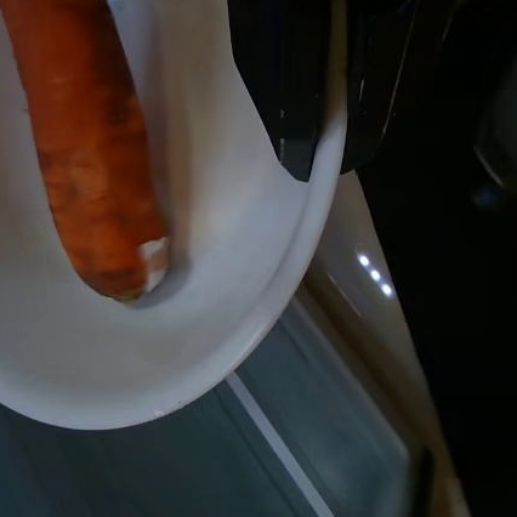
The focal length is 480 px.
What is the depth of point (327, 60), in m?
0.073
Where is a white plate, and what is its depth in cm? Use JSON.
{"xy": [75, 359], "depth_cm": 13.7}
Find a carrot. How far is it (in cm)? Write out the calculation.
Position in the image: (73, 64)
Endpoints: (32, 123), (137, 96)
Apparent size = sqrt((137 - 32)^2 + (123 - 96)^2) = 108 px
Real size: about 2.8 cm
Distance = focal length * real size / apparent size = 480 * 2.8 / 108 = 12.4 cm
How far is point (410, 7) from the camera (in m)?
0.063
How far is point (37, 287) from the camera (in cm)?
15.5
